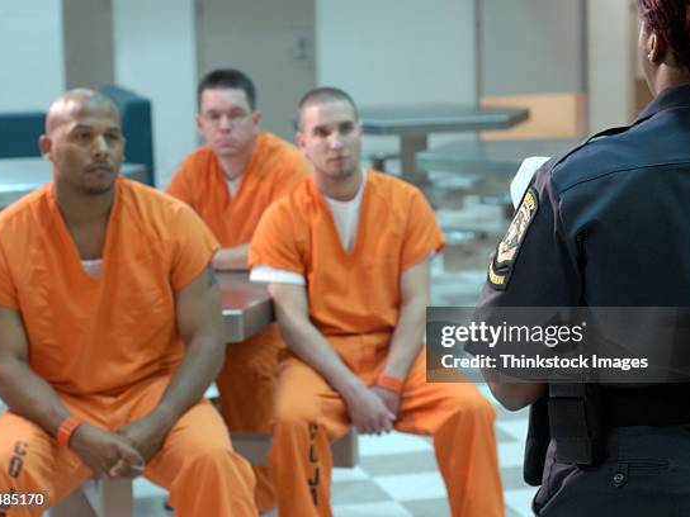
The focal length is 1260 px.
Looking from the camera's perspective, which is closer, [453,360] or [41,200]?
[453,360]

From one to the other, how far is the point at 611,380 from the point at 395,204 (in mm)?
2040

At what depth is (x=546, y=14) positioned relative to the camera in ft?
36.9

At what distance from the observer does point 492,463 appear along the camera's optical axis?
2.92 m

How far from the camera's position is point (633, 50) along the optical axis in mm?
10408

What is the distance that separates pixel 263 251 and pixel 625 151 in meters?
2.04

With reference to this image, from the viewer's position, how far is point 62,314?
2.80m

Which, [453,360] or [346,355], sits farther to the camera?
[346,355]

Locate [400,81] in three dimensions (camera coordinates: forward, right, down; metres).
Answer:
(11.25, 0.49, -1.59)

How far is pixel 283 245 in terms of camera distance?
3.28 meters

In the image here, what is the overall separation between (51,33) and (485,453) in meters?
4.49

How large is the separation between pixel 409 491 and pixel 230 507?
3.54 ft

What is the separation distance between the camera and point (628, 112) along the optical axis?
34.6 ft

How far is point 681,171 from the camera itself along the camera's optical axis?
128 centimetres

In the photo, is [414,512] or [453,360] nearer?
[453,360]

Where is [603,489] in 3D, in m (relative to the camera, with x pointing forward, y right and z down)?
(1.35, 0.28, 0.25)

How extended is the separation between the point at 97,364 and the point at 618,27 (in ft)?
27.7

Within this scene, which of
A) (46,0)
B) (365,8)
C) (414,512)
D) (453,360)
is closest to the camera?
(453,360)

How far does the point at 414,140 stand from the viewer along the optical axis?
780 cm

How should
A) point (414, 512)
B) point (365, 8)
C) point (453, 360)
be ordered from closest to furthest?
1. point (453, 360)
2. point (414, 512)
3. point (365, 8)

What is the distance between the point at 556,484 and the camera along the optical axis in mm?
1400

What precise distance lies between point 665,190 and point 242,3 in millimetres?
9996

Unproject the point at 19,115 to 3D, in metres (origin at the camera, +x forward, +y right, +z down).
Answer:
(6.25, -1.61, -0.71)
